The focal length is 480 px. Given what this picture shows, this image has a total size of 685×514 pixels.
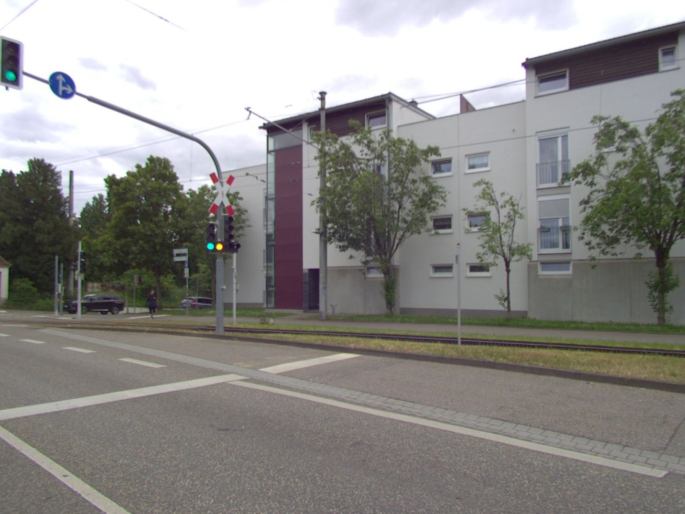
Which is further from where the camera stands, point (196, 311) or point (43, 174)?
point (43, 174)

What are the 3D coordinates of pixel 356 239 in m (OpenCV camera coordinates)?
(0.66, -0.79, 21.95)

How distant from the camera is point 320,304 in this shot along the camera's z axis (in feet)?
90.5

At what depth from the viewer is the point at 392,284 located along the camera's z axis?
2233cm

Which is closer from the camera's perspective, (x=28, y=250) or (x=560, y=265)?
(x=560, y=265)

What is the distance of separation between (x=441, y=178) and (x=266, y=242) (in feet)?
44.6

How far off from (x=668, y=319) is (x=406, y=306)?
11.0 metres

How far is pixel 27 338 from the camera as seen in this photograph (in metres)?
14.3

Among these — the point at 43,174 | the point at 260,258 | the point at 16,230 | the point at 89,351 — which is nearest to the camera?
the point at 89,351

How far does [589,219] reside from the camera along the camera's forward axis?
769 inches

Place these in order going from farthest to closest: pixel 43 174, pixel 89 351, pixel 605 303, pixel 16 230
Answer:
pixel 43 174
pixel 16 230
pixel 605 303
pixel 89 351

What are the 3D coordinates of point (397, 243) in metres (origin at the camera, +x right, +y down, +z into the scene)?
(2.80, -0.65, 24.37)

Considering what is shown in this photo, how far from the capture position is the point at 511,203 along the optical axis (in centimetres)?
1924

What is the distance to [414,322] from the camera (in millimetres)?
20669

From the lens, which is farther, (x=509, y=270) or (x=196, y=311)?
(x=196, y=311)

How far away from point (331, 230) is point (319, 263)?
15.2 ft

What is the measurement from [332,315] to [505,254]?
9778 millimetres

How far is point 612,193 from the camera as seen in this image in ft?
58.1

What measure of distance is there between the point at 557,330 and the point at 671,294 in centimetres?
482

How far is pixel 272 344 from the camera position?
38.5 feet

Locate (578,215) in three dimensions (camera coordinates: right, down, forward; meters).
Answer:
(9.62, -1.64, 19.70)

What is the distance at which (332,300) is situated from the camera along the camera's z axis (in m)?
25.7

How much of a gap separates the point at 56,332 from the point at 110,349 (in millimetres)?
6972
